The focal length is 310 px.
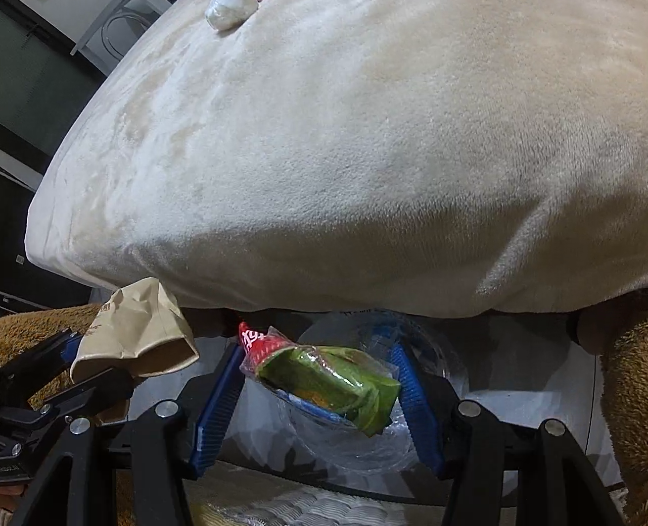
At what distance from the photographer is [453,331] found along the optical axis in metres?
0.499

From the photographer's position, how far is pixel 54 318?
27.7 centimetres

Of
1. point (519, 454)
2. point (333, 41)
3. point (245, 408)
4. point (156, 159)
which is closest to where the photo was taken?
point (519, 454)

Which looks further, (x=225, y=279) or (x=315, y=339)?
(x=315, y=339)

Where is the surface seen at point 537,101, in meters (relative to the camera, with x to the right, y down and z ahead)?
(0.088, -0.067, 0.092)

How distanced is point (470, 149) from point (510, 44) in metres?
0.064

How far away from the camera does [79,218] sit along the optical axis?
257mm

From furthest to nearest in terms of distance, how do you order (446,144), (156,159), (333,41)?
(156,159) → (333,41) → (446,144)

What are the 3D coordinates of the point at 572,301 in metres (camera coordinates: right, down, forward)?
(0.168, 0.024, 0.159)

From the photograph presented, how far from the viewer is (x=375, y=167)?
128 millimetres

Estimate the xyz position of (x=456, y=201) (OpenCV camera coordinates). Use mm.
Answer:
(55, -26, 120)

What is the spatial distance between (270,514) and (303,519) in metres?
0.043

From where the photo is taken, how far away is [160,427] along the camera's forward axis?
0.063 meters

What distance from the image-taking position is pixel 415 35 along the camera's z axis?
11.8 centimetres

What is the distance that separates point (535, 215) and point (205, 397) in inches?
5.66

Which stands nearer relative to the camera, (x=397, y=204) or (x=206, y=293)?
(x=397, y=204)

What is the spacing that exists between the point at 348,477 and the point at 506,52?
0.623 metres

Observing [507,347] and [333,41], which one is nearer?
[333,41]

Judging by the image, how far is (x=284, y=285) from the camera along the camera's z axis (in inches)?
8.75

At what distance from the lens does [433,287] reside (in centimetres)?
18.2

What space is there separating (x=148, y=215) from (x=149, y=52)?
0.993 ft

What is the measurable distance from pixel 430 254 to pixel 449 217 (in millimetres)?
29

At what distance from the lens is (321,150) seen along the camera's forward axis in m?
0.137
